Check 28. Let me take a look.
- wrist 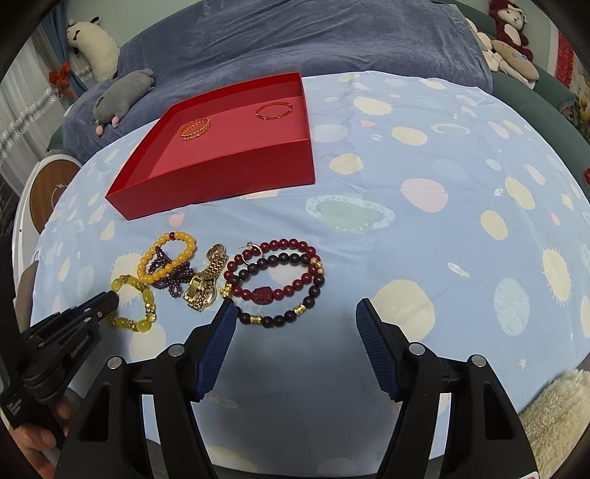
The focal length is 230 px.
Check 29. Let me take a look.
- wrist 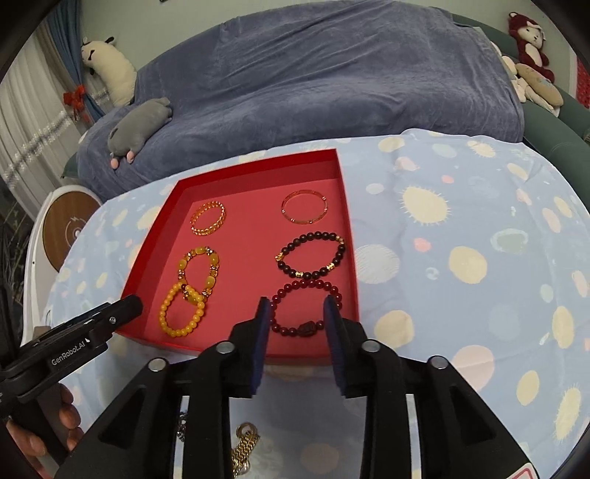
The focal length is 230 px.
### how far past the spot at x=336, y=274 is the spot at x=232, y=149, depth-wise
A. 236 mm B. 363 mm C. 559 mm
C

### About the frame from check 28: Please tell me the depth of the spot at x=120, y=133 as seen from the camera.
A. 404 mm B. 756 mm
B

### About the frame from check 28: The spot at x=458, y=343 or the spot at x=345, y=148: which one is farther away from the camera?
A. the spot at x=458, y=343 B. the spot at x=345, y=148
B

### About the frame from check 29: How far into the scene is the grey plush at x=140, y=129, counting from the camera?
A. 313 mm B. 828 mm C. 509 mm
B

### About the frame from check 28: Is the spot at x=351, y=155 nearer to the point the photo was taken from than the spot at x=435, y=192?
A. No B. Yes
A

